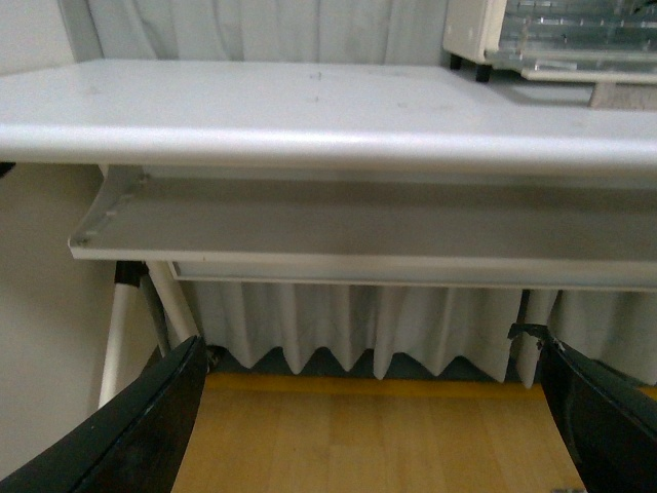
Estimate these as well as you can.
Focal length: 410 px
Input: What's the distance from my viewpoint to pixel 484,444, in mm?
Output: 844 millimeters.
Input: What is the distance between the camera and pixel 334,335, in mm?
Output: 920 millimeters.
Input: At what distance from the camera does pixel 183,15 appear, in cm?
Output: 66.1 centimeters.
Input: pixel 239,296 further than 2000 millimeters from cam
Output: No.
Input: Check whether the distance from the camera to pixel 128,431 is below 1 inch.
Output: No.
